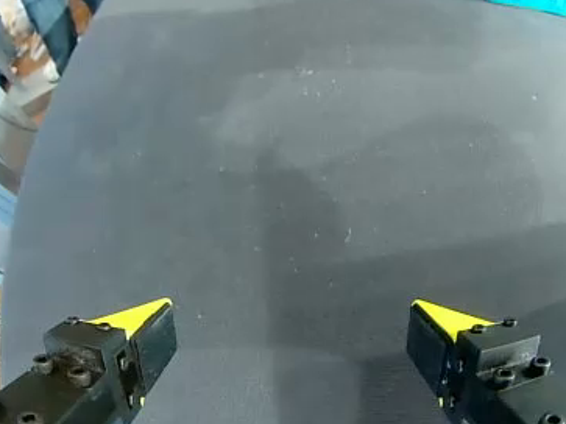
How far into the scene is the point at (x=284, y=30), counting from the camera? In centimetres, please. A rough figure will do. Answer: Estimated at 34 cm.
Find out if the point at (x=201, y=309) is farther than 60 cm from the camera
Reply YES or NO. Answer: NO.
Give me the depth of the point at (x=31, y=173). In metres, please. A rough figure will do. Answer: Around 0.31 m.
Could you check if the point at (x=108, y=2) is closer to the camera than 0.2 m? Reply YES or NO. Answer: NO.
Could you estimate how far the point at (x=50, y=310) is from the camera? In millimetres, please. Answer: The camera is 242 mm from the point at (x=50, y=310).
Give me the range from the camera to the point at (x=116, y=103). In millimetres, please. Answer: I'd estimate 327 mm.
